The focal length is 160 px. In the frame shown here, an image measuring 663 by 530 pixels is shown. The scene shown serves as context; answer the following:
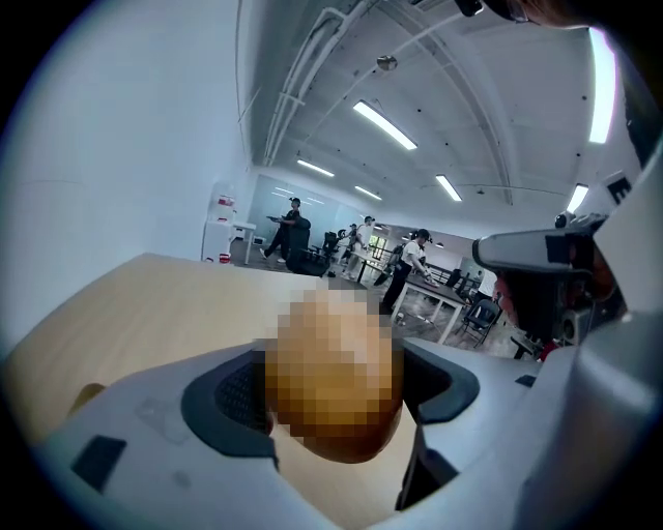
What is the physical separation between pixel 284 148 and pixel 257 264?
11.820 ft

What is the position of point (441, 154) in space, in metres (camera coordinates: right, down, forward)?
(2.343, -2.376, 2.544)

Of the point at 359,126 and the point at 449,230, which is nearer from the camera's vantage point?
the point at 359,126

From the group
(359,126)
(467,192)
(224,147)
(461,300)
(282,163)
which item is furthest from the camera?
(282,163)

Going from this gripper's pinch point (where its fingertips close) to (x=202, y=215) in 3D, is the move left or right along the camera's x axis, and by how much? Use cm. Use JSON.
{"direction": "left", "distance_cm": 129.6}

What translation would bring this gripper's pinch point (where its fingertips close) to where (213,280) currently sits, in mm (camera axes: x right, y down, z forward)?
(-480, 7, 423)

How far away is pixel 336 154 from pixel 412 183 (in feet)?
8.620

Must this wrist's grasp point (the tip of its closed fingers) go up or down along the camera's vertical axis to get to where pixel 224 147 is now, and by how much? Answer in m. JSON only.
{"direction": "up", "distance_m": 1.275}

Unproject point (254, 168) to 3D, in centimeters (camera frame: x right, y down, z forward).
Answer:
(-227.6, -281.4, 384.1)

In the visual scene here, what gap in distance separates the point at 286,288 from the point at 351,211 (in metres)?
5.134

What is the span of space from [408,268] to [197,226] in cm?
257.7

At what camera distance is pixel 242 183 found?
3246 mm

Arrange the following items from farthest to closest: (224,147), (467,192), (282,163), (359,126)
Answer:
(282,163) → (467,192) → (359,126) → (224,147)

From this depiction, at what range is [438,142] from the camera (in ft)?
7.331

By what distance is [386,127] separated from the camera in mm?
1663

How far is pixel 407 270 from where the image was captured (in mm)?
2138

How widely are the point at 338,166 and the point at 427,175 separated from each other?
2.723 m

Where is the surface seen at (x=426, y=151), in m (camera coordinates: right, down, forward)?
(2.060, -2.506, 2.701)

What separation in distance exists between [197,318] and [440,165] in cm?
463.9

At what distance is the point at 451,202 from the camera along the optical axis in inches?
150.59

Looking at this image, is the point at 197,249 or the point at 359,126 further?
the point at 359,126

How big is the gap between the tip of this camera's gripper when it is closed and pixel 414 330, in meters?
2.390

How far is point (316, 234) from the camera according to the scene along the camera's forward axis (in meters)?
5.167

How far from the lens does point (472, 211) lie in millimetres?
3406

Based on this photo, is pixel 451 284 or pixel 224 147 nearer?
pixel 224 147

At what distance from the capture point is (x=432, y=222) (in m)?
4.199

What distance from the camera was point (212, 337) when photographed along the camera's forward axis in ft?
0.934
